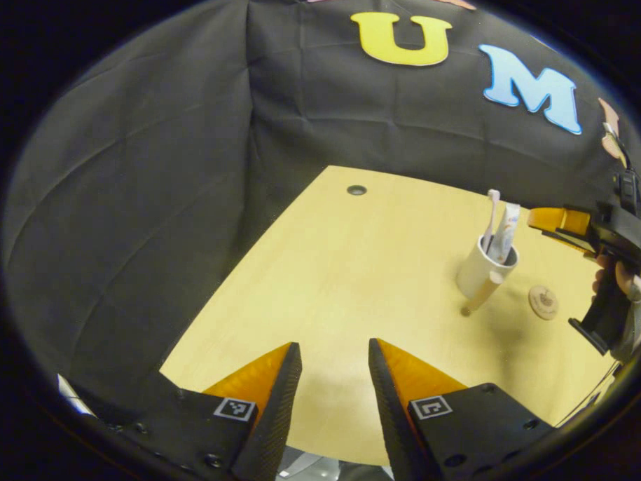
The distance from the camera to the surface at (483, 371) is 23.9 centimeters.
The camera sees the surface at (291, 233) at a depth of 55.5 centimeters.
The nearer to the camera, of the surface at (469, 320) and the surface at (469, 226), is the surface at (469, 320).
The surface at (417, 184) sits 70.8 centimeters from the camera.
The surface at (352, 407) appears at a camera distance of 23.8 centimeters.
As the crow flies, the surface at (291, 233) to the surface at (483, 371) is 53.9 centimeters.
